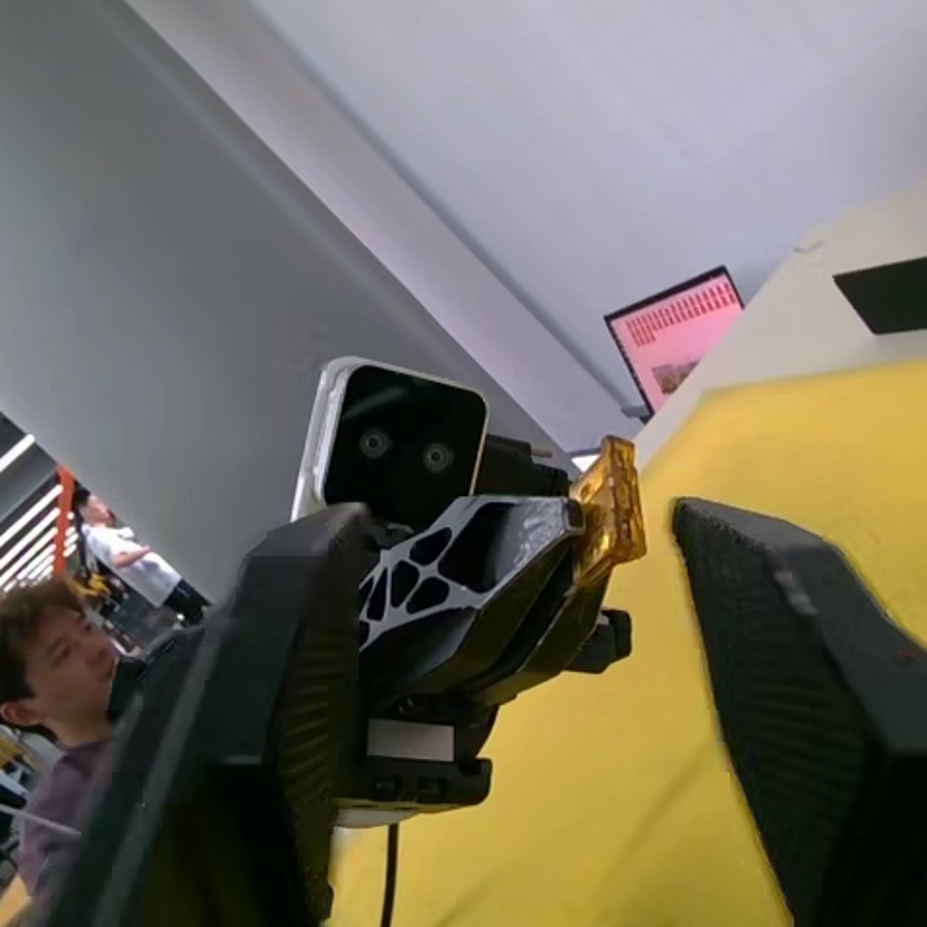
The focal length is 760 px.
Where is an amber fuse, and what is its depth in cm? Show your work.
Position in the image: (611, 508)
Opposite edges: (605, 439), (611, 572)
Apparent span = √((611 − 605)² + (572 − 439)²) = 133 px
Actual span ≈ 1.9 cm
Depth = focal length × actual span ÷ apparent span = 760 × 1.9 ÷ 133 = 10.9 cm
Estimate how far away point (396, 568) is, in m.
0.15
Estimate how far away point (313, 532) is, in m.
0.09
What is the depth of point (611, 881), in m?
0.32
